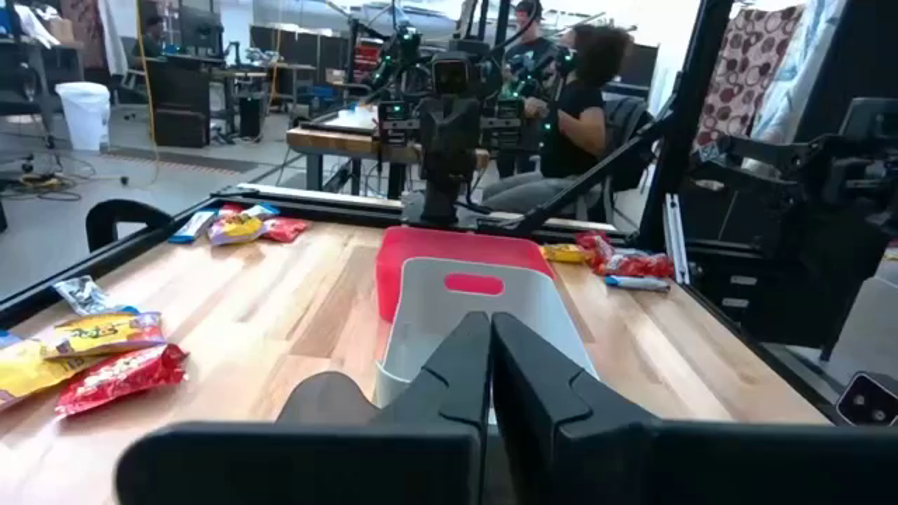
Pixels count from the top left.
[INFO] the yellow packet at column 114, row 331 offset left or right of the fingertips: 29.2 centimeters left
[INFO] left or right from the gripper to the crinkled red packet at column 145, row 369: Left
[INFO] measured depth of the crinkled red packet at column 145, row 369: 33.5 centimeters
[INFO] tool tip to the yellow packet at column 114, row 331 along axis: 23.3 centimeters
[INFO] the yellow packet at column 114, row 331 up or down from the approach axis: Down
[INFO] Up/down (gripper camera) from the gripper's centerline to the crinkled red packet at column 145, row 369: Down
